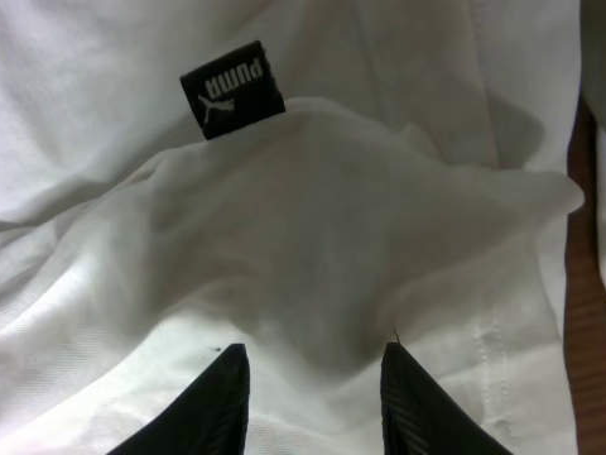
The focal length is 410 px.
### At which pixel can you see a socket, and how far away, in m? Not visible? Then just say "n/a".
n/a

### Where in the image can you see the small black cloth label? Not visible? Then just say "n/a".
(231, 87)

